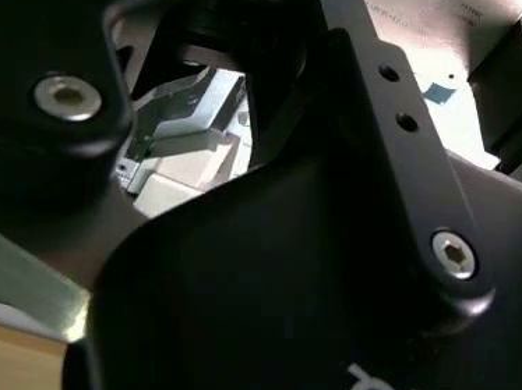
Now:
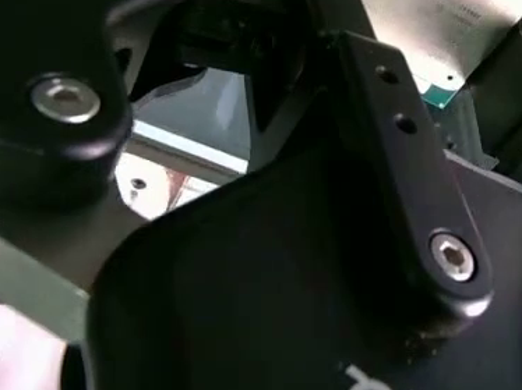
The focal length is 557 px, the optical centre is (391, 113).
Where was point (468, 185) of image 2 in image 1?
on the gripper
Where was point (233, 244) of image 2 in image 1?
on the gripper
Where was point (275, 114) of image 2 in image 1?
on the gripper
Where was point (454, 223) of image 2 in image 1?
on the gripper
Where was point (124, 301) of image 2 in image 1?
on the gripper
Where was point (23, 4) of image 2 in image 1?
on the gripper
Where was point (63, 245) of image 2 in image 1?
on the gripper
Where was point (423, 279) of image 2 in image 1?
on the gripper
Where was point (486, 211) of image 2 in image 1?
on the gripper
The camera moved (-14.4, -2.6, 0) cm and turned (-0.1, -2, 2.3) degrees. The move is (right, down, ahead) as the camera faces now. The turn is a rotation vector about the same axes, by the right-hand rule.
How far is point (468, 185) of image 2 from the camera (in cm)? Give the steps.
In image 1: it moves with the camera, so can't triangulate
Depth by eye ≈ 9.2 cm
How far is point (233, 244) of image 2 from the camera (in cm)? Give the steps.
In image 1: it moves with the camera, so can't triangulate
Depth by eye ≈ 6.5 cm
